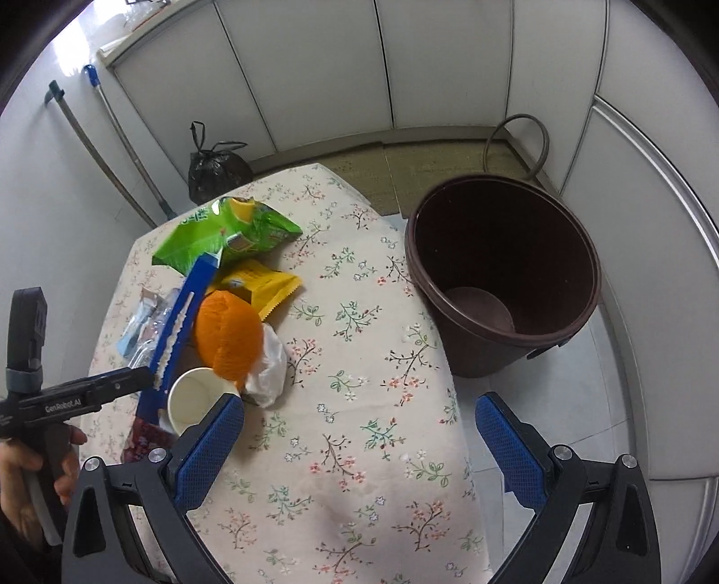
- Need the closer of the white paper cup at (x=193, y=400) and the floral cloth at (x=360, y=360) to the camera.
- the white paper cup
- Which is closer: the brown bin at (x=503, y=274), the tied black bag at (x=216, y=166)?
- the brown bin
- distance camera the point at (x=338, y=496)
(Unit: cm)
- 22.8cm
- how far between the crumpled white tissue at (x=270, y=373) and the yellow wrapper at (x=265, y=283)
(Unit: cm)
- 10.7cm
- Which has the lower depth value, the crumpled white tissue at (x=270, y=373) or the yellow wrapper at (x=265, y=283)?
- the crumpled white tissue
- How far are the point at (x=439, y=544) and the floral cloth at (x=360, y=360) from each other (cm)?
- 21.1cm
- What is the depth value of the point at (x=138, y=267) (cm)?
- 41.6cm
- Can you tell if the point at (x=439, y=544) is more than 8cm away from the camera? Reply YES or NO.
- YES
